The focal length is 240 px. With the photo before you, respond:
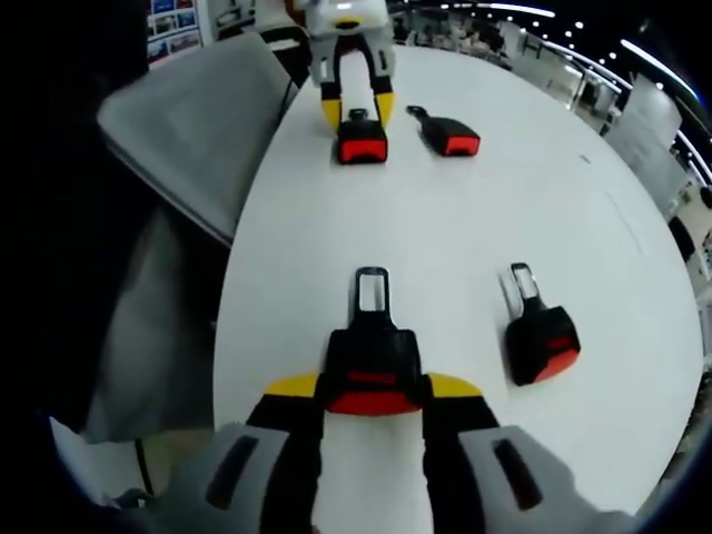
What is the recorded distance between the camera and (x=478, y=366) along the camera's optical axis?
0.13m

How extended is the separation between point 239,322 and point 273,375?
0.05 meters

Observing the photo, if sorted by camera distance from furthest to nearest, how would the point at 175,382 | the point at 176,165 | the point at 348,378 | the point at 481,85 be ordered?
the point at 481,85 > the point at 175,382 > the point at 176,165 > the point at 348,378

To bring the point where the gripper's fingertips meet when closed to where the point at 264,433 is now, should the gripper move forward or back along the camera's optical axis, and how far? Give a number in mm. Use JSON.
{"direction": "back", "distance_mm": 71}

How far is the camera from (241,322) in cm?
15.0

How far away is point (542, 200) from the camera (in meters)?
0.21

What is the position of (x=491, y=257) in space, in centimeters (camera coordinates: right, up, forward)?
(10.4, 1.2, 17.2)

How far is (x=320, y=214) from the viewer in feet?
0.64

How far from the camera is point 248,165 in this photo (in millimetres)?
245

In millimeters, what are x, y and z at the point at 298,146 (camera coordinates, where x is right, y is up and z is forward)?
(-80, 155, 254)

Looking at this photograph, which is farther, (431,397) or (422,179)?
(422,179)

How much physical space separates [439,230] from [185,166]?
9.05 inches

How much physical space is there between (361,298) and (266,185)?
0.16 m

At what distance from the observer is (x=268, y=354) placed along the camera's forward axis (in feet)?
0.46

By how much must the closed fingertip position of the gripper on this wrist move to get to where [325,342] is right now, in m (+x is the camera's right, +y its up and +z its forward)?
(-0.028, 0.017, 0.018)

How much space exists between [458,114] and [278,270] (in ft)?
1.25

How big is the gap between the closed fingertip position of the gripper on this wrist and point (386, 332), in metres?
0.03

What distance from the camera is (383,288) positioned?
0.16 metres

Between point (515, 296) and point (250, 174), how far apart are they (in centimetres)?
30.5

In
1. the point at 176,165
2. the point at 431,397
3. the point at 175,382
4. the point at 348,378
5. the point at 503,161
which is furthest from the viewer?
the point at 503,161

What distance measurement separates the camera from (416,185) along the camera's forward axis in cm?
21.2

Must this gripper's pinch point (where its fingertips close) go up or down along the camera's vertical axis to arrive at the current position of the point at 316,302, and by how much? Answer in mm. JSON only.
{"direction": "up", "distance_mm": 41}

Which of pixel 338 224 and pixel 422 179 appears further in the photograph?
pixel 422 179

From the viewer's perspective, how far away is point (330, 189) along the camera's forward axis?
0.689 feet

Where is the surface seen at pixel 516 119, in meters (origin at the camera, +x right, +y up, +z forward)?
(0.322, 0.321, 0.339)

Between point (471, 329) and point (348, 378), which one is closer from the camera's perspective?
point (348, 378)

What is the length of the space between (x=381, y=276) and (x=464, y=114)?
1.173 ft
